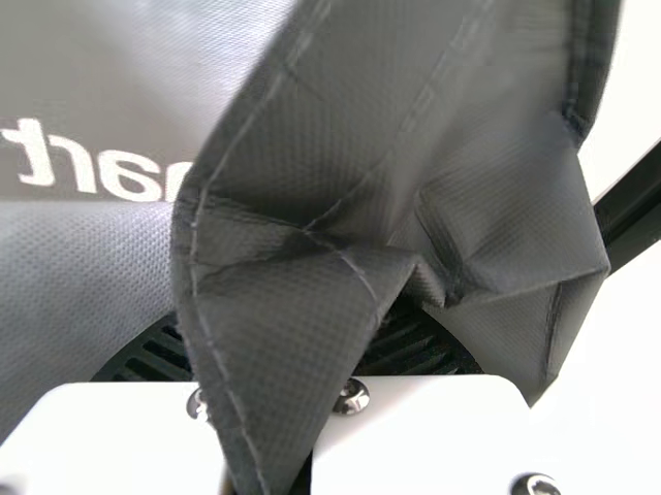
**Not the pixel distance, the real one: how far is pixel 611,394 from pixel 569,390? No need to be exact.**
3cm

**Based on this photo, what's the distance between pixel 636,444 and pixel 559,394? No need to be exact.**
7cm

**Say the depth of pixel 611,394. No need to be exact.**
32cm

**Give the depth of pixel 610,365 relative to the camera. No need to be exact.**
31cm

